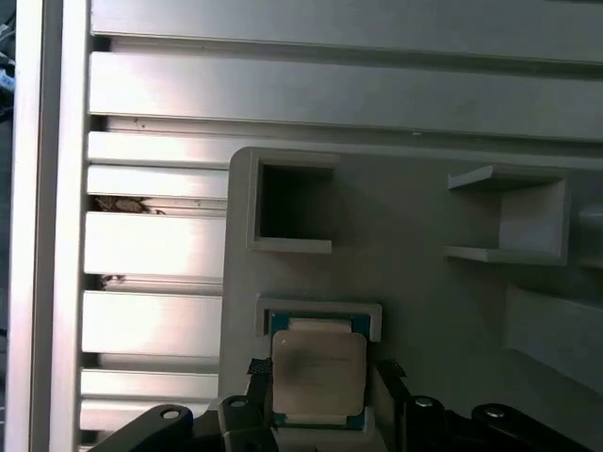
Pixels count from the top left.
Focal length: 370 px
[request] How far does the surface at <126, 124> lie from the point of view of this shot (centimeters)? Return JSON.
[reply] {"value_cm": 18.6}
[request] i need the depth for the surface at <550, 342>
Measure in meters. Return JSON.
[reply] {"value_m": 0.156}
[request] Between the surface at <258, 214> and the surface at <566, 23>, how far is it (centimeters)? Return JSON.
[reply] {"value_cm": 18.7}
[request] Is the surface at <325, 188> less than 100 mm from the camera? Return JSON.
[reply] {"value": false}
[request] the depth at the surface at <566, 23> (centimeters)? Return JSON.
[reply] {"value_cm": 18.8}
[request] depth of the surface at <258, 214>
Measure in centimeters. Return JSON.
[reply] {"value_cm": 14.3}
